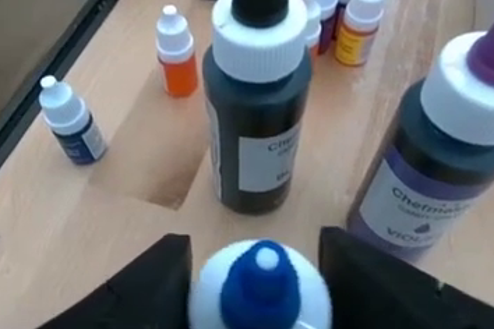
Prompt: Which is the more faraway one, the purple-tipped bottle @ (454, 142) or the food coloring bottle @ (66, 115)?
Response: food coloring bottle

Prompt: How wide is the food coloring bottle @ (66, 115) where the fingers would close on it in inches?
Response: 0.7

